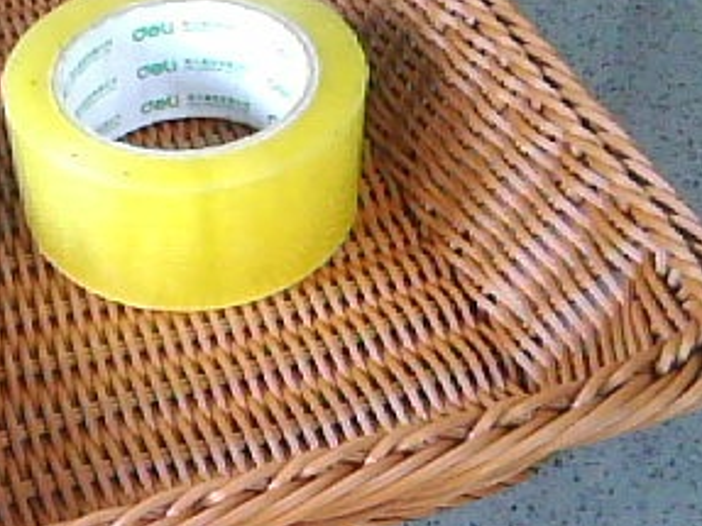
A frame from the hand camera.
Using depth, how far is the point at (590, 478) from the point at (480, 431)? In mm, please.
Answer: 86 millimetres.
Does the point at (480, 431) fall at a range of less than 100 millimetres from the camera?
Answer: No.
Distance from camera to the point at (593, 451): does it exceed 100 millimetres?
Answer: Yes.
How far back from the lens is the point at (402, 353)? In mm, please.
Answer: 344 millimetres.
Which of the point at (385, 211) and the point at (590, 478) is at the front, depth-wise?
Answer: The point at (590, 478).
